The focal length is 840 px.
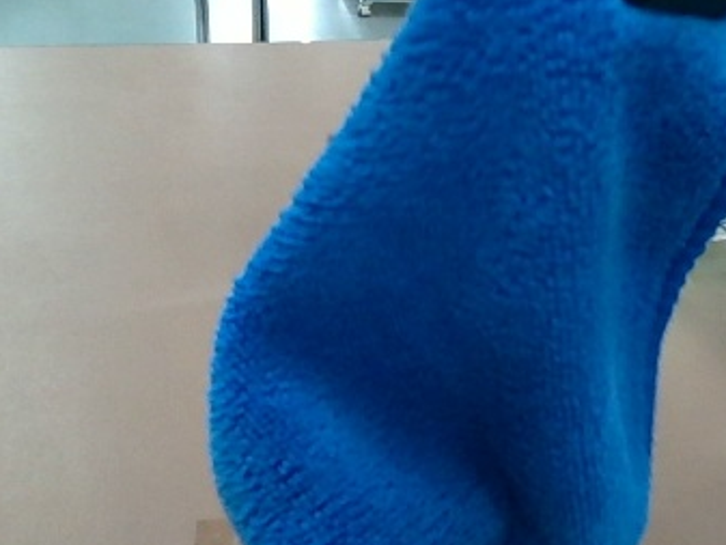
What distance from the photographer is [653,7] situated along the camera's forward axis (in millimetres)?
101

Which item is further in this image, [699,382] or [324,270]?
[699,382]

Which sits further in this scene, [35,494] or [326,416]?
[35,494]

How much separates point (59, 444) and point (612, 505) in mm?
553

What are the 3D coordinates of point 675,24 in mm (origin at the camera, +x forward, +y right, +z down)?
(102, 39, -30)

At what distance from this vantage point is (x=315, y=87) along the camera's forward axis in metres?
1.323

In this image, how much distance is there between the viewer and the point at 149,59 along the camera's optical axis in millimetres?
1388

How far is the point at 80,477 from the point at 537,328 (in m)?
0.532

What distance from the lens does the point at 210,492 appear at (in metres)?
0.570

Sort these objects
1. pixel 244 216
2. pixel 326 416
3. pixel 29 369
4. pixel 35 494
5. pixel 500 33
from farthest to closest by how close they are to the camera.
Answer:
pixel 244 216 > pixel 29 369 > pixel 35 494 > pixel 326 416 > pixel 500 33

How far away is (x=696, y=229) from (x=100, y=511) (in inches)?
20.25

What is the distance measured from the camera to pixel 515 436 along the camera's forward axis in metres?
0.117

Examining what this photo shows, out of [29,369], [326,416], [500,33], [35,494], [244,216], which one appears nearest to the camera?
[500,33]

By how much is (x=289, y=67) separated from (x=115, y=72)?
27.2 cm

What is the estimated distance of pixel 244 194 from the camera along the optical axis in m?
0.979

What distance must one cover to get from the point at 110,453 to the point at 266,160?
541 mm

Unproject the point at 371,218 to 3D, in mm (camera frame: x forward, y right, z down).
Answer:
(110, 1, -7)

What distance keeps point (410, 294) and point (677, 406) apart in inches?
24.62

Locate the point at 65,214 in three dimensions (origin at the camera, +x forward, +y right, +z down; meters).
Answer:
(0.912, -0.315, -0.061)

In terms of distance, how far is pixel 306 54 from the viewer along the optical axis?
1.466m

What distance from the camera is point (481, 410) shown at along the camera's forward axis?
117mm

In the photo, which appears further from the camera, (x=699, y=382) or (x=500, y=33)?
(x=699, y=382)

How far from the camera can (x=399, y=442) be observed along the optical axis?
0.397ft
